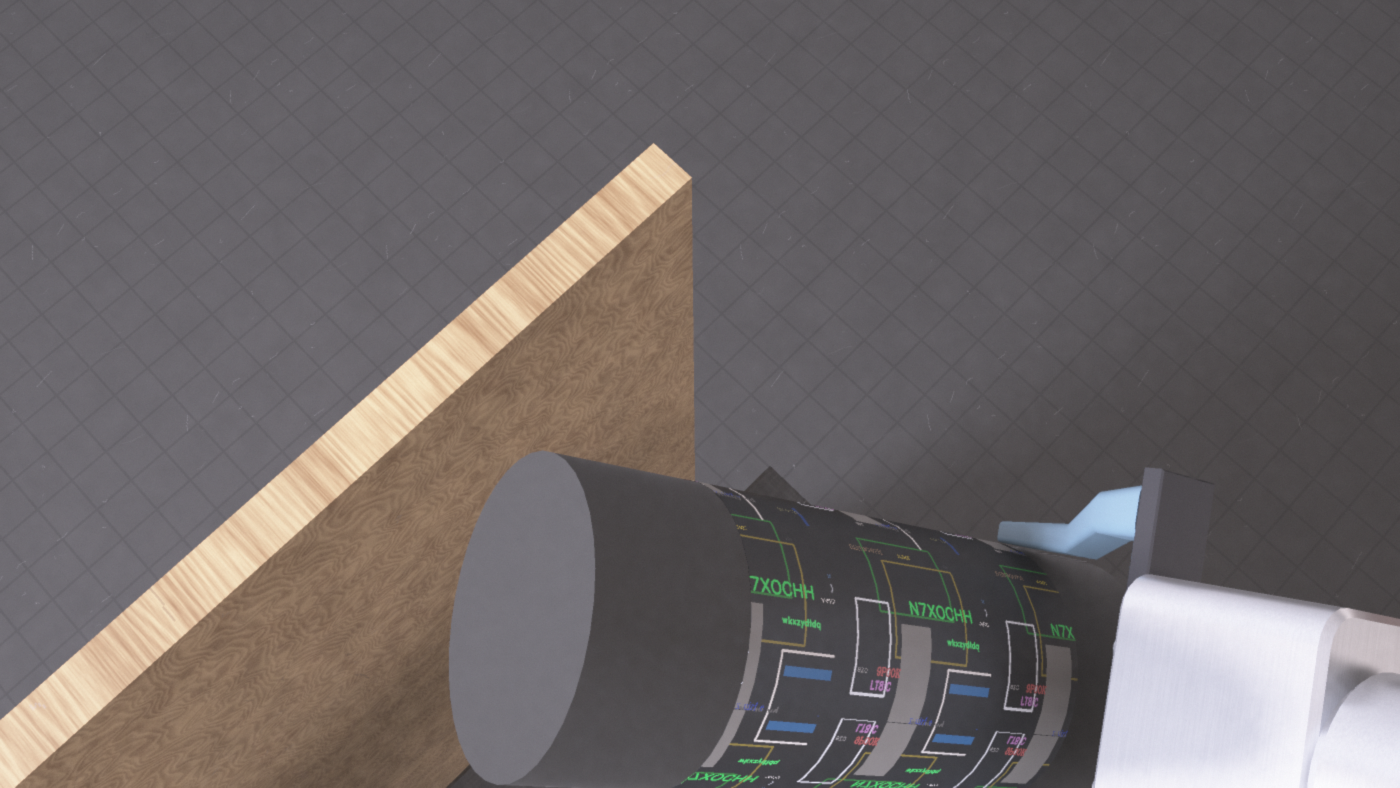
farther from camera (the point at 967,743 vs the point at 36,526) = point at 36,526
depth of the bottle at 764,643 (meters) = 0.263
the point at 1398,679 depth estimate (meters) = 0.244
